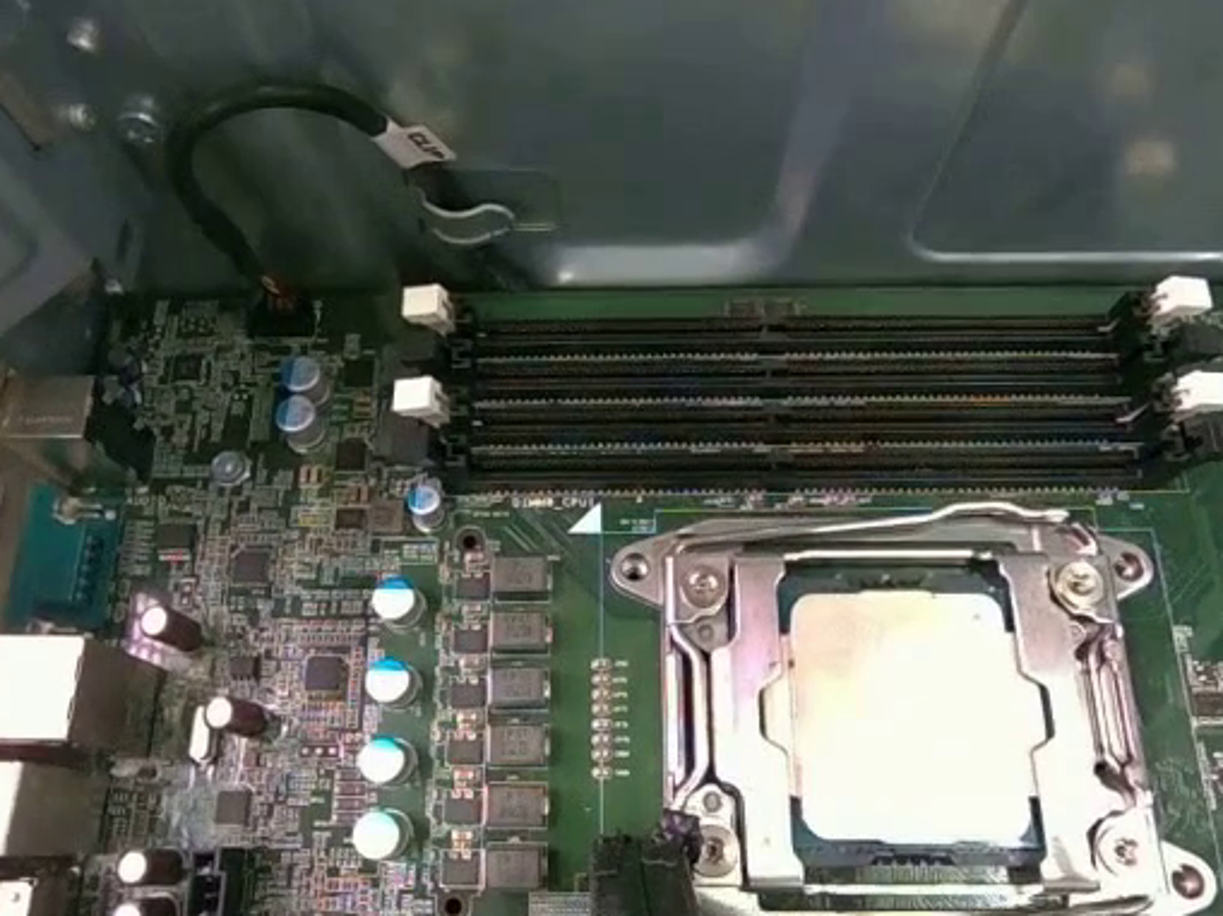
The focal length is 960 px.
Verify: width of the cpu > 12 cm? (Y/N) N
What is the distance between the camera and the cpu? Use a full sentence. The cpu sits 16.7 cm from the camera.
